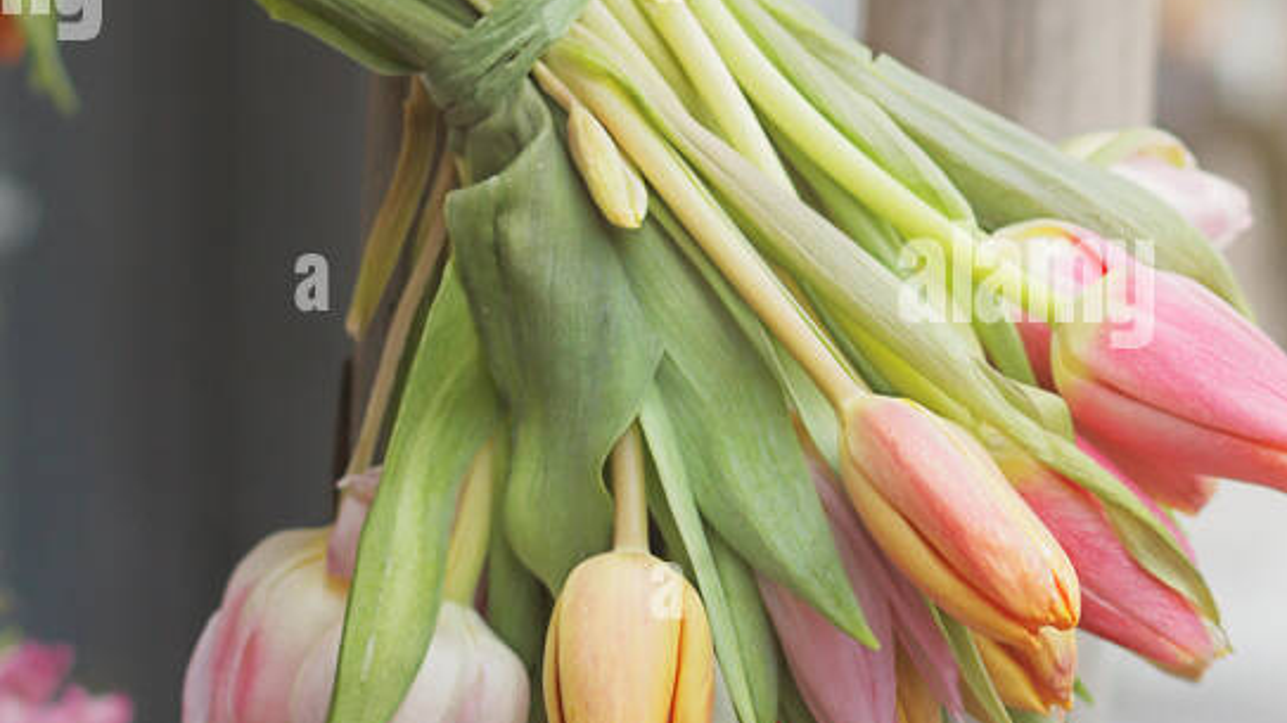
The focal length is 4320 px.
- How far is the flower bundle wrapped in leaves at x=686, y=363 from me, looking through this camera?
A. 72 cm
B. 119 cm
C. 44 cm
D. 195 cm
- A
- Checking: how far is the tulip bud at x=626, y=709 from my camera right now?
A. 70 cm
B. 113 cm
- A
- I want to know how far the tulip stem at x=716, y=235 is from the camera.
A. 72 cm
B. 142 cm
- A
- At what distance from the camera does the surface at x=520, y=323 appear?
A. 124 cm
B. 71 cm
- B
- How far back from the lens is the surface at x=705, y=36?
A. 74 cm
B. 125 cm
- A
